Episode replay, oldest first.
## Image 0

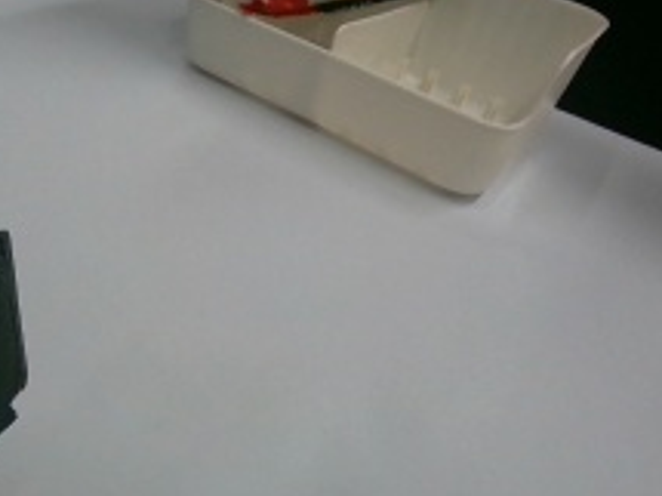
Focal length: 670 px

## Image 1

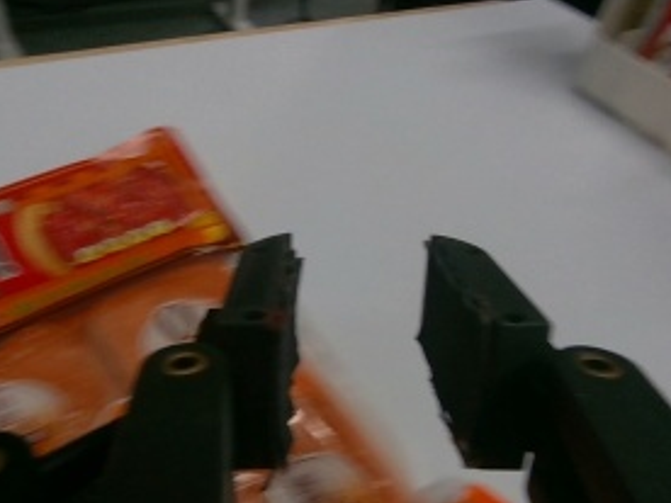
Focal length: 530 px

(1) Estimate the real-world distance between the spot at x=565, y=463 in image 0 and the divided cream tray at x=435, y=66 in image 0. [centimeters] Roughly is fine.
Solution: 30
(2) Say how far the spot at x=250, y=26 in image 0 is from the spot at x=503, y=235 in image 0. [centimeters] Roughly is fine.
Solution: 18
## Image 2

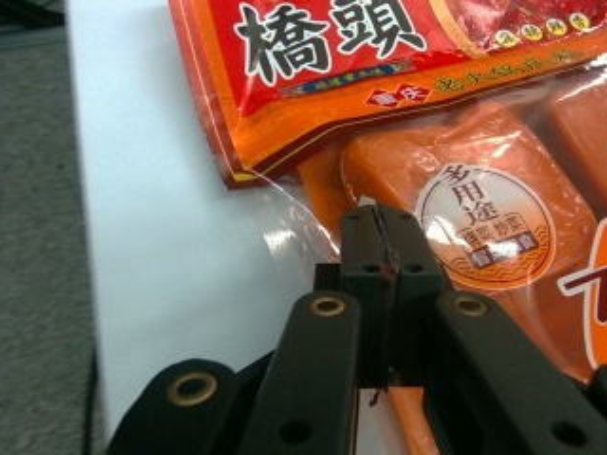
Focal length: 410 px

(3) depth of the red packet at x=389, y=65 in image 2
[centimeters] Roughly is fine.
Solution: 14
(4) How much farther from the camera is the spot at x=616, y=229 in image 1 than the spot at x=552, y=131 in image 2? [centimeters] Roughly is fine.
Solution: 25
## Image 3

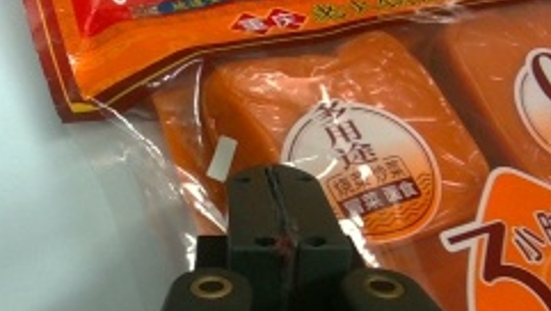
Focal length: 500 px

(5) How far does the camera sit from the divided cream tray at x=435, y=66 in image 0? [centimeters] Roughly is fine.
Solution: 47
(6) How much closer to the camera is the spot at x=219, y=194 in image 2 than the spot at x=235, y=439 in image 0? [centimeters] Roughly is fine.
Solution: 10
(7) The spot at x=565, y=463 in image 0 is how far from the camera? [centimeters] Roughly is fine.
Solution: 25
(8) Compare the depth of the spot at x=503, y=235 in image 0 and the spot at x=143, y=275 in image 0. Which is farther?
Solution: spot at x=503, y=235 in image 0
